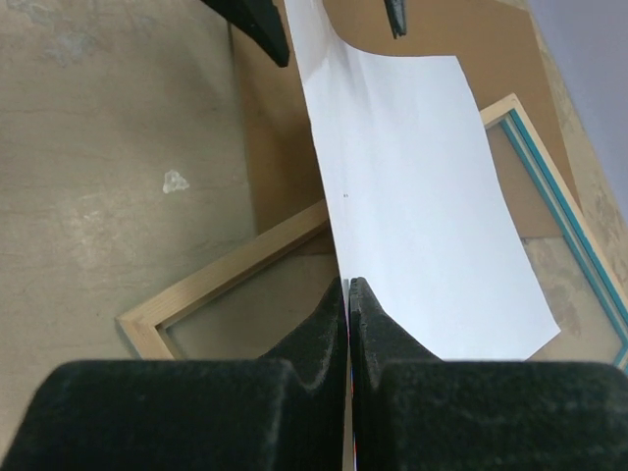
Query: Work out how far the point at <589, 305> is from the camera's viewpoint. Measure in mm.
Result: about 450 mm
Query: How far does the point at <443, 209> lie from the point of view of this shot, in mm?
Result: about 372 mm
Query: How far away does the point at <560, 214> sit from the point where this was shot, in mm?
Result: about 451 mm
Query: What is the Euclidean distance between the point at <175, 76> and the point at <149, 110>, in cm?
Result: about 3.5 cm
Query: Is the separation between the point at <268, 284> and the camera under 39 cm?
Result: yes
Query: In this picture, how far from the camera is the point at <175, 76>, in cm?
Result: about 32.0 cm
